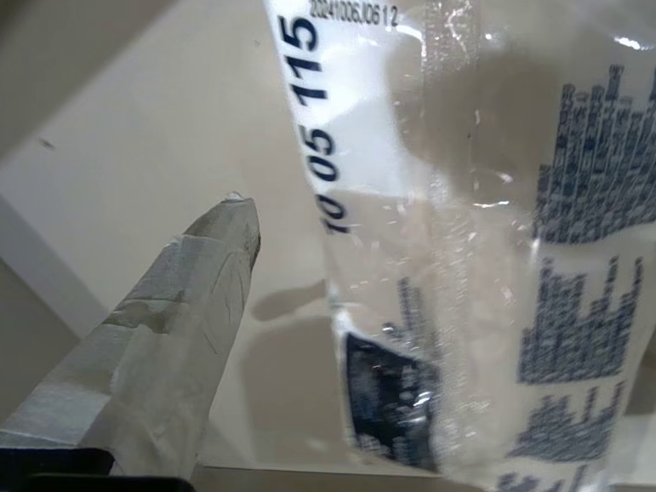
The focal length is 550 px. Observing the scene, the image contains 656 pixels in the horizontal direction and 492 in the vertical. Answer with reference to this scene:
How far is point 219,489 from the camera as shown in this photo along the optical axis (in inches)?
15.46

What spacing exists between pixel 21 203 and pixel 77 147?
0.08 meters

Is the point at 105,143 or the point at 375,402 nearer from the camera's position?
the point at 375,402

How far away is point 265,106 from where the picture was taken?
206 millimetres

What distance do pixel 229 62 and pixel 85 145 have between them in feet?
0.35

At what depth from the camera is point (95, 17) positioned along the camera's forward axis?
223 mm

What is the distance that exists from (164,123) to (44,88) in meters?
0.06

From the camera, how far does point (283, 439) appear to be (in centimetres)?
34.5

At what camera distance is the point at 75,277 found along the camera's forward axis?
351 millimetres

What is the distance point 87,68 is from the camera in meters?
0.24

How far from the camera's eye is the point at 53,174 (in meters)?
0.30

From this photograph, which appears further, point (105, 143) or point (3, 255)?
point (3, 255)

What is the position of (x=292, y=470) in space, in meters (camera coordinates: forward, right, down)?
(0.364, -0.021, 0.145)

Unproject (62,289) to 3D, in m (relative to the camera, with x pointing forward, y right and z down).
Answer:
(0.367, -0.159, 0.027)

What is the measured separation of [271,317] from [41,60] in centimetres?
14.9

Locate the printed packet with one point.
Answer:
(497, 236)

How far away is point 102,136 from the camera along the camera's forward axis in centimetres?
26.5

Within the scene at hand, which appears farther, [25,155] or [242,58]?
[25,155]
